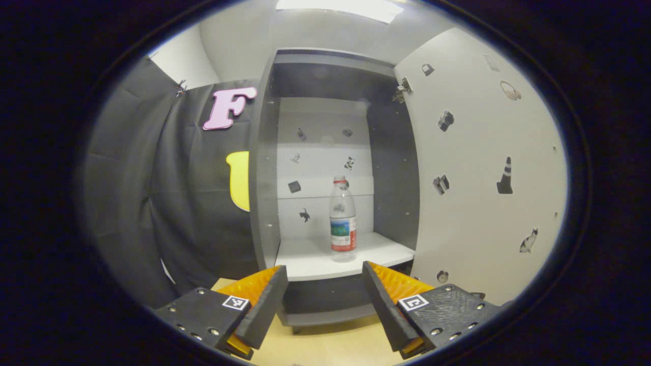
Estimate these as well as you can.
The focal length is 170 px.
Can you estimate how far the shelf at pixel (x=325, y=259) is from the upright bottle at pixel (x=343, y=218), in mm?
Somewhere around 139 millimetres.
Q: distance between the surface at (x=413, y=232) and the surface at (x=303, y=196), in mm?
Just about 376 millimetres.
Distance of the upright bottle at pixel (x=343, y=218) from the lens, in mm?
Somewhere near 352 millimetres.
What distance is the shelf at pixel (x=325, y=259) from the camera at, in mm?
The depth is 377 millimetres.
